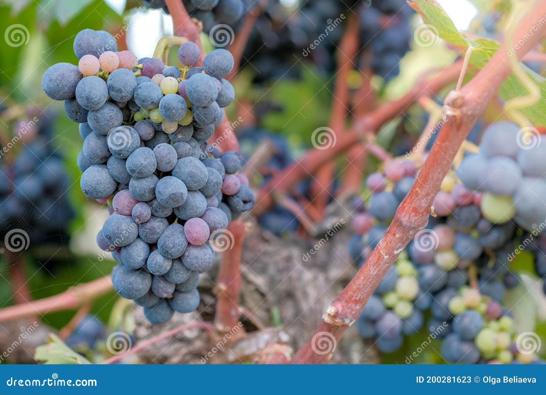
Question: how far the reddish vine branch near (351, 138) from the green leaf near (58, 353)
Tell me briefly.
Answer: I'd say 22.3cm.

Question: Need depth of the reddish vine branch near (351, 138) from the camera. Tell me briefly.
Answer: It's 46.1cm away.

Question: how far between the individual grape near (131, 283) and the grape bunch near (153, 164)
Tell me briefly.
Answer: Roughly 5.1cm.

